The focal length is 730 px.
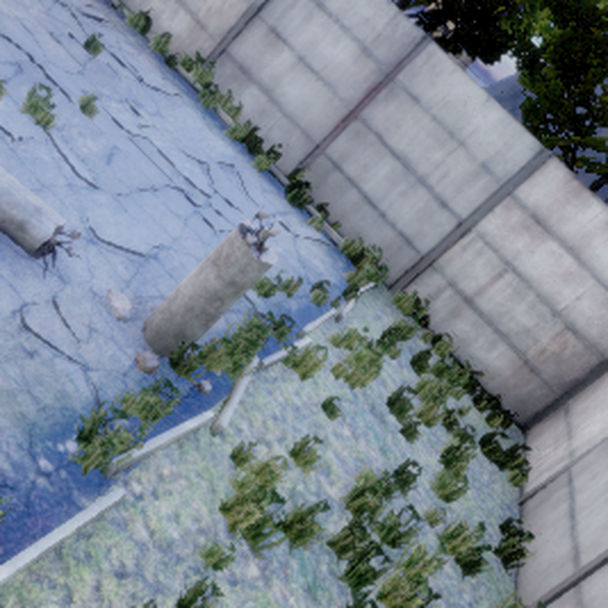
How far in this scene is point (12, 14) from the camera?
9721 millimetres

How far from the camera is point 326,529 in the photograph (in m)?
6.40

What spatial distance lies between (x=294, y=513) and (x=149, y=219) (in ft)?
13.1

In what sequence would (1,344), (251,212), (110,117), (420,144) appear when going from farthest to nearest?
(420,144) → (251,212) → (110,117) → (1,344)

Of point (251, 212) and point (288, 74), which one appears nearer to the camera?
point (251, 212)

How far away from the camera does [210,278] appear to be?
21.2 feet

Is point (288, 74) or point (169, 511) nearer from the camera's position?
point (169, 511)

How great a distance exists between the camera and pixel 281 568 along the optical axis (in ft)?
20.2

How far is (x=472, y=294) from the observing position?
1364 cm

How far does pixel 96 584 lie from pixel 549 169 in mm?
10638

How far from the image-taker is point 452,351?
14.0 m

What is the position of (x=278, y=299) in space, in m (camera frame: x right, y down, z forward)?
(-0.37, -0.11, 9.72)

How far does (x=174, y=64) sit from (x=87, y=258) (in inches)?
313

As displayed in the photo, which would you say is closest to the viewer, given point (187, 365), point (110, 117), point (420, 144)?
point (187, 365)

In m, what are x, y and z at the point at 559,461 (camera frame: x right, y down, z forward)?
(3.66, 2.21, 11.46)

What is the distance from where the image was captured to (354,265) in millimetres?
13514

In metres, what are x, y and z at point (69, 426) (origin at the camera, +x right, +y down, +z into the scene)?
(-1.75, 0.88, 5.36)

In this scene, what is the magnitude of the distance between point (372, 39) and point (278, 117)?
2289 millimetres

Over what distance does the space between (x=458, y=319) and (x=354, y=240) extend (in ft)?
7.95

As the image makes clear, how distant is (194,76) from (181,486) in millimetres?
10061

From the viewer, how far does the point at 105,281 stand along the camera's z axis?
702 centimetres

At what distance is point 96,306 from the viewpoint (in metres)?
6.52

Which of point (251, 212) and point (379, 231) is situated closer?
point (251, 212)
